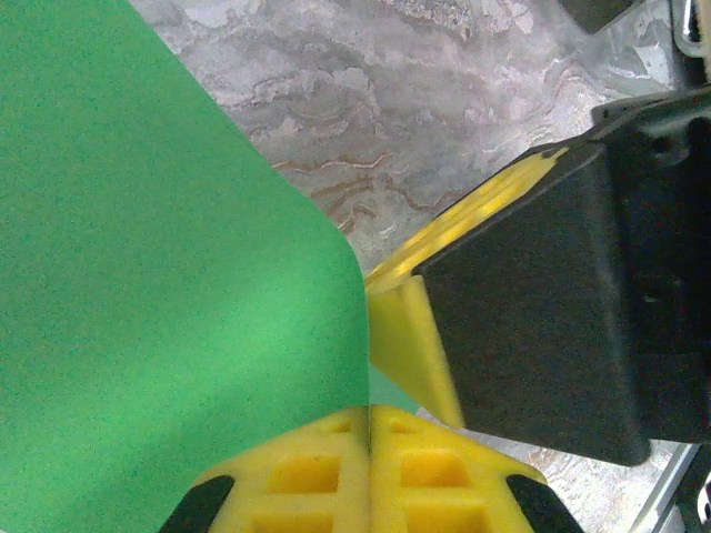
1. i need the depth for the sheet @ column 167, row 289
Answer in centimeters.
about 11 centimeters
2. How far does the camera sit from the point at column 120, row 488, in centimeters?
about 10 centimeters
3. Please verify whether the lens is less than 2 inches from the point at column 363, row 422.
no
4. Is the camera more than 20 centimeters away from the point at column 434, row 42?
no
